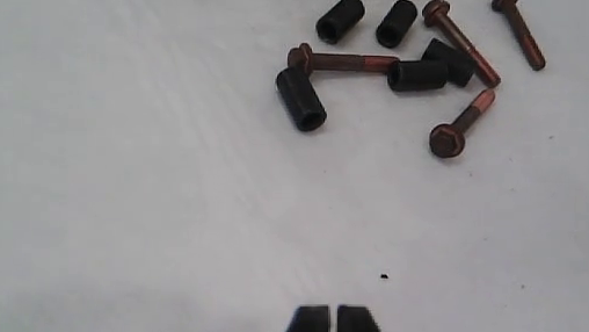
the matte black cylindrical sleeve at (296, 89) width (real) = 1.8 cm
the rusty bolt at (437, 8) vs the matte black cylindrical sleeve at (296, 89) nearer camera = the matte black cylindrical sleeve
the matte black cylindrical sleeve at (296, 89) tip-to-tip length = 3.6 cm
